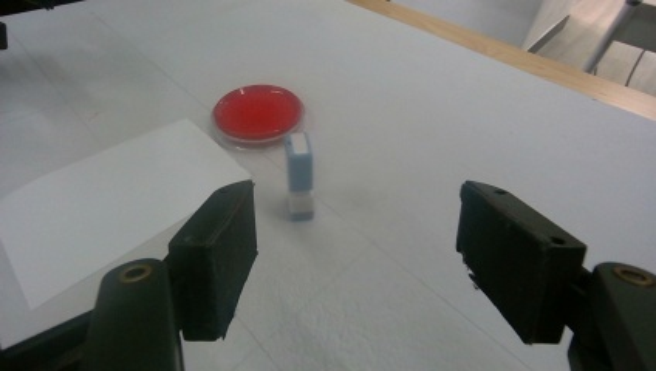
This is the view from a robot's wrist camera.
Give me the depth of the dish near (257, 113). Round it. Answer: 29 centimeters
If you measured from the camera, how much farther would point (218, 61) be than point (468, 161)? Round it. Answer: 10 centimeters
Judging by depth only, is the block near (299, 176) nearer to the viewer than point (396, 45)? Answer: yes
